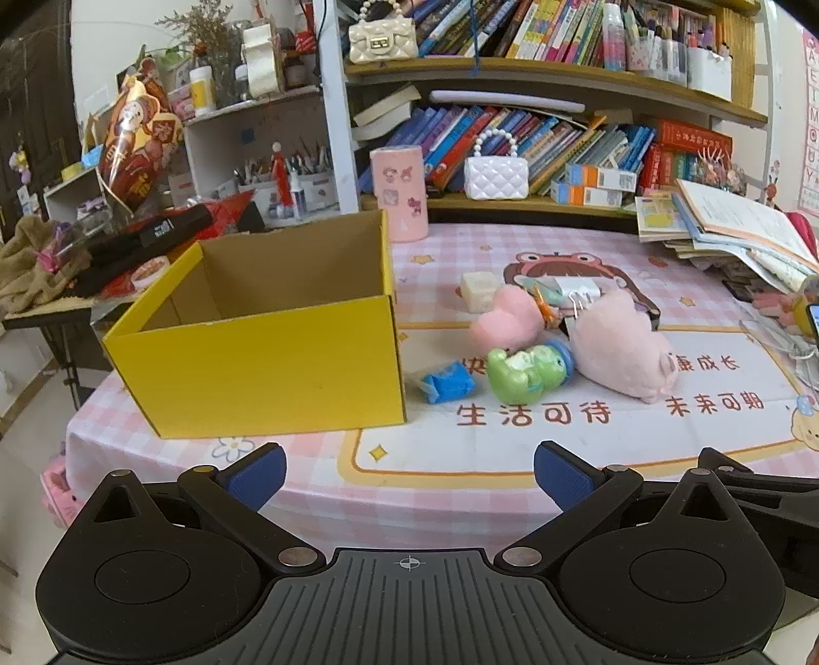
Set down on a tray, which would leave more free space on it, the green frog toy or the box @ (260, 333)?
the green frog toy

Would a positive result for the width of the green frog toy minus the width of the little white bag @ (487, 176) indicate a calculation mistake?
yes

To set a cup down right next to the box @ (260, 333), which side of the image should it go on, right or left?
left

